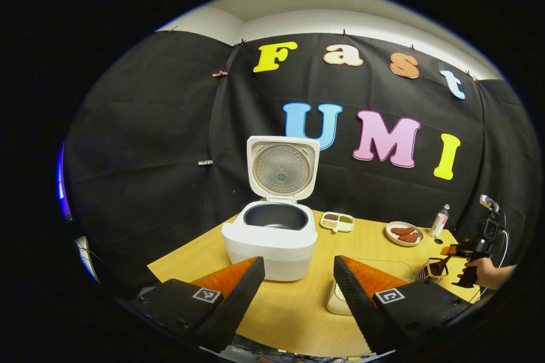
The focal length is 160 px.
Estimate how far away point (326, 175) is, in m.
0.856
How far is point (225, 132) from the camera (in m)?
0.915
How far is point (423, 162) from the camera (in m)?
0.655
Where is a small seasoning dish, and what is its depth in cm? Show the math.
Position in the image: (338, 222)
Endpoints: (320, 220), (354, 226)
Apparent size = √((354 − 320)² + (226 − 220)²) = 35 px
Real size ≈ 16.2 cm
Depth = focal length × real size / apparent size = 160 × 16.2 / 35 = 74.1 cm
